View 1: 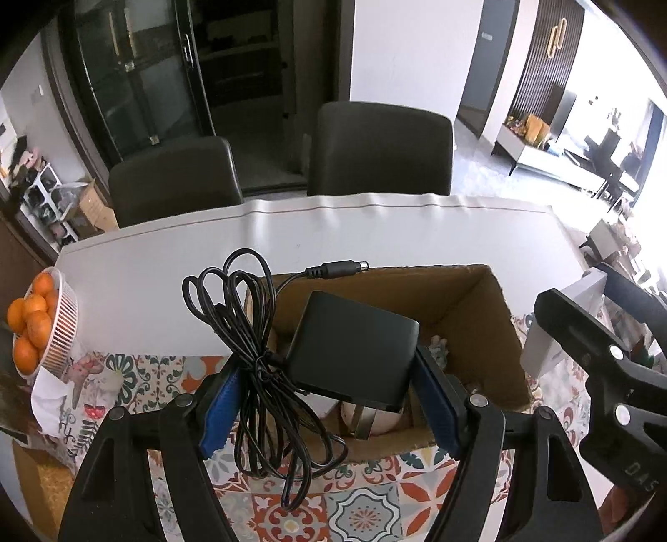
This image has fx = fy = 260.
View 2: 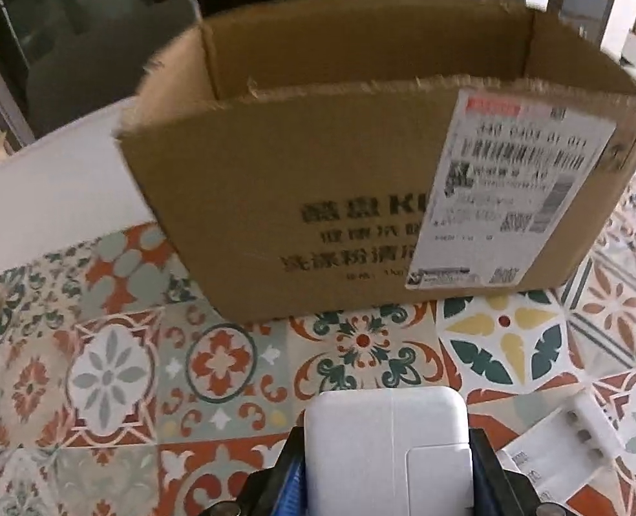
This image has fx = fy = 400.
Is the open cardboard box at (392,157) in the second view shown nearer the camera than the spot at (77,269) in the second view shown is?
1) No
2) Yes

2

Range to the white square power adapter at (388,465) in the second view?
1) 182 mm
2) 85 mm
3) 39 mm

2

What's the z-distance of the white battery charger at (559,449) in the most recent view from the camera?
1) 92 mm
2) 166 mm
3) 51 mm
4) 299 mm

2

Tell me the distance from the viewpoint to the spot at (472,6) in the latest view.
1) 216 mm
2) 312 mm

1

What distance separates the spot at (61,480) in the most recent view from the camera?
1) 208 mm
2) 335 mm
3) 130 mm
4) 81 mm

1

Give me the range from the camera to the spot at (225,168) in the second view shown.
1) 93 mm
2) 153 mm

2

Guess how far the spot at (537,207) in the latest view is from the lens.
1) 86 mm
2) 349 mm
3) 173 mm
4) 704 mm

3

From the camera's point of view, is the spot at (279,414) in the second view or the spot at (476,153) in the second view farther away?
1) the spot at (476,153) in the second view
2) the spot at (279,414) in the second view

2

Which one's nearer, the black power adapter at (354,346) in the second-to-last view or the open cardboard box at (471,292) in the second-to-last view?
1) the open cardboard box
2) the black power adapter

2

